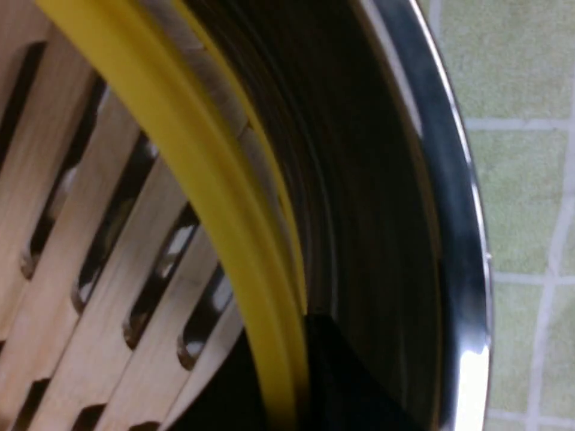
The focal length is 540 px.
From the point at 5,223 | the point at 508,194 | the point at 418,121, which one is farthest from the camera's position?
the point at 508,194

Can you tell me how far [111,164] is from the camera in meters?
0.119

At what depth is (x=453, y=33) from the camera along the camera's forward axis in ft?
0.467

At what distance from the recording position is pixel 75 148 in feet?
0.393

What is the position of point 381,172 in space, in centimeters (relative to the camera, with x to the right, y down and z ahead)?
(1.9, -0.9, 11.3)

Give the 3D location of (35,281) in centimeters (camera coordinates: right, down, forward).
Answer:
(-6.3, 1.6, 13.4)

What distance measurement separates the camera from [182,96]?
0.071m

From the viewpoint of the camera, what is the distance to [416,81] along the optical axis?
0.354ft

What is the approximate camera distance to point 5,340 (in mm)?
142

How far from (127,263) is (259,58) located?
5.6cm

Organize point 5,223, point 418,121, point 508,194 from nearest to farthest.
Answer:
point 418,121
point 5,223
point 508,194

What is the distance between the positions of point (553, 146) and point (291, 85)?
0.078m

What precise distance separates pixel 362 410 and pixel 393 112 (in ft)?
0.193

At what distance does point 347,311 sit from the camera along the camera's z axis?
12.1 cm

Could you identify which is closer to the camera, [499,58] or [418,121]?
[418,121]

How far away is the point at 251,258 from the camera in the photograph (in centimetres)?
7.6

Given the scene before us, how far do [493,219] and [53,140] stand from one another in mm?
117

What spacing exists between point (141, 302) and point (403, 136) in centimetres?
7.2

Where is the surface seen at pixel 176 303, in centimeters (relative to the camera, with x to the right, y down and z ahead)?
(-2.6, 2.1, 12.7)

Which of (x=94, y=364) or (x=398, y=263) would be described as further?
(x=94, y=364)

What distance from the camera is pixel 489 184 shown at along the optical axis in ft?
0.498

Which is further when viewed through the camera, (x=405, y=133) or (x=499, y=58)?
(x=499, y=58)

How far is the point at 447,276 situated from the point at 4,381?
119 millimetres
